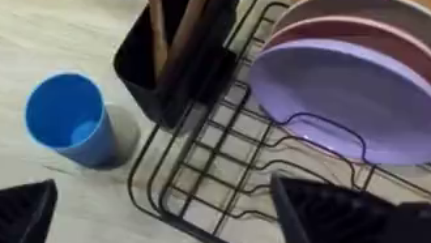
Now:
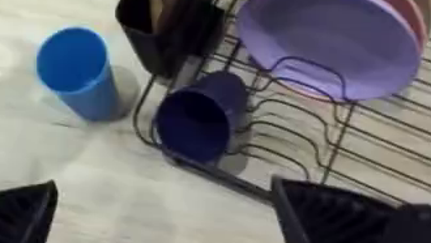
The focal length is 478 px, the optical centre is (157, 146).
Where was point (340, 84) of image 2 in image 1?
[360, 145]
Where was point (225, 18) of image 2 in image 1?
[237, 61]
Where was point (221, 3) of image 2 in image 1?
[233, 45]
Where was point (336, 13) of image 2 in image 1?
[360, 76]
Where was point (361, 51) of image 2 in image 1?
[385, 116]
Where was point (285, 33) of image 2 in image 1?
[301, 87]
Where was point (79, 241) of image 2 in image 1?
out of view
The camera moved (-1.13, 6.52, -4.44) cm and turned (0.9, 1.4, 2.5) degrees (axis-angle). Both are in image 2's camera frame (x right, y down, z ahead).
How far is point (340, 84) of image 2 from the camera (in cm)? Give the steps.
Same point in image 1: (360, 145)
Lens distortion: small
Corrected for the turn = (360, 145) rotated by (-0.9, -1.4, -2.5) degrees = (346, 144)
Disparity in y = 144 − 84 = 60 px
Pixels from centre = 144 − 146 = -2 px
Depth = (focal length × move down − pixels from centre × move ahead) / disparity = (478 × 6.52 − (-2) × (-4.44)) / 60 = (3116.56 − 8.88) / 60 = 3107.68 / 60 = 51.8 cm
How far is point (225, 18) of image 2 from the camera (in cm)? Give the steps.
Same point in image 1: (237, 61)
Lens distortion: small
Corrected for the turn = (237, 61) rotated by (-0.9, -1.4, -2.5) degrees = (221, 66)
Disparity in y = 66 − 18 = 48 px
Pixels from centre = 66 − 146 = -80 px
Depth = (focal length × move down − pixels from centre × move ahead) / disparity = (478 × 6.52 − (-80) × (-4.44)) / 48 = (3116.56 − 355.2) / 48 = 2761.36 / 48 = 57.5 cm
